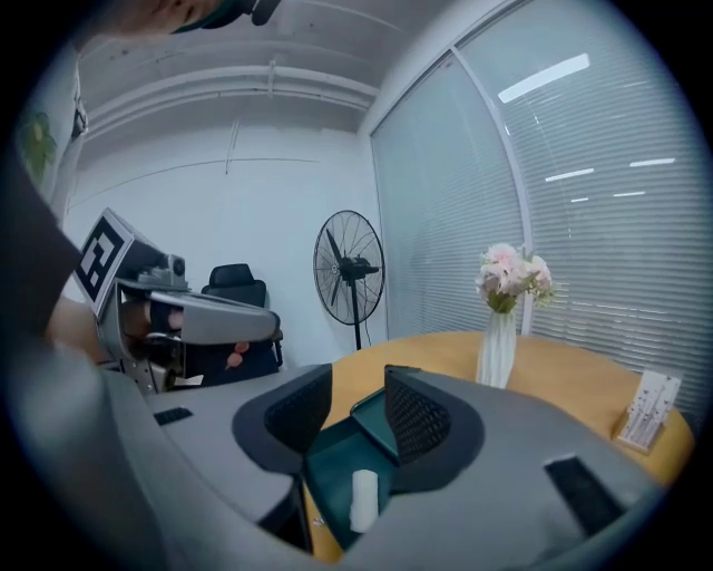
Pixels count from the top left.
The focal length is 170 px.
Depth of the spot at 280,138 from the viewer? I'd say 4.3 feet.
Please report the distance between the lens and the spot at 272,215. The spot at 272,215 sits about 4.5 feet away.
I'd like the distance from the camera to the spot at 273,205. Close to 4.4 feet.
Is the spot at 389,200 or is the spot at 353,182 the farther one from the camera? The spot at 353,182.
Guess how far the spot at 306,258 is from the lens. 4.9 feet, roughly.
